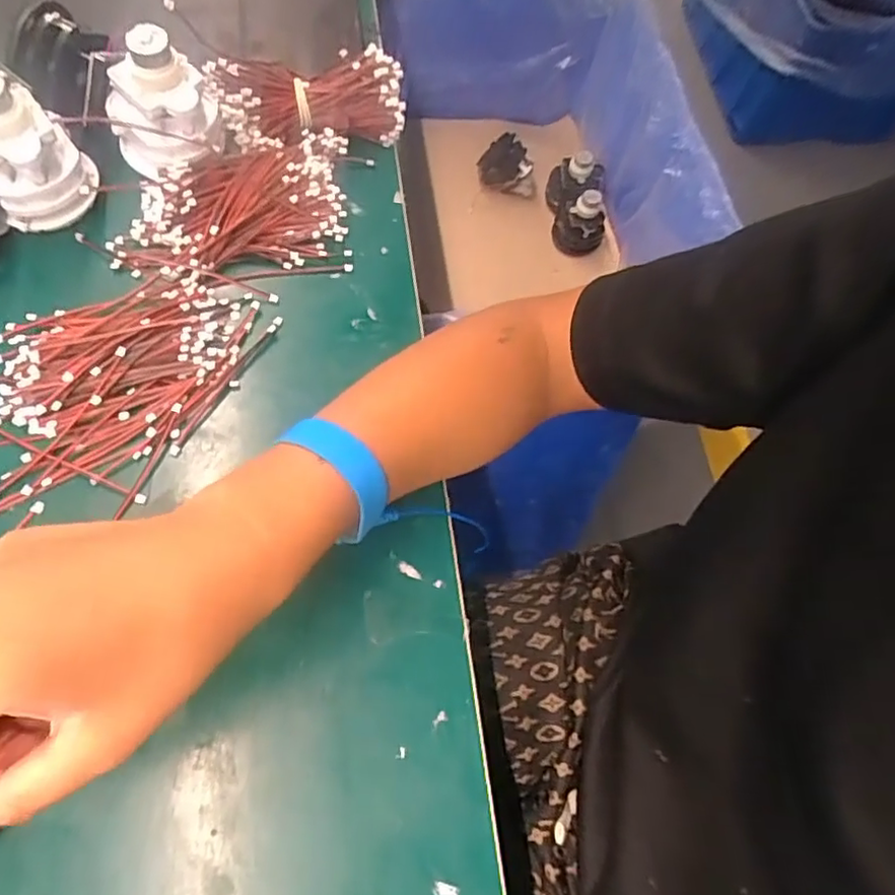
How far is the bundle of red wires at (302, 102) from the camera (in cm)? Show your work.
Endpoints: (215, 84), (403, 75)
Physical size ≈ 13.2 cm
Size in the image = √((403 − 215)² + (84 − 75)²) = 188 px
Focal length ≈ 620 px
Distance from the camera = focal length × physical size / size in the image = 620 × 13.2 / 188 = 43.5 cm
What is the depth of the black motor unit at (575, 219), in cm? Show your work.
Endpoints: (585, 190), (585, 257)
Physical size ≈ 9.2 cm
Size in the image = 257 − 190 = 67 px
Distance from the camera = focal length × physical size / size in the image = 620 × 9.2 / 67 = 85.1 cm
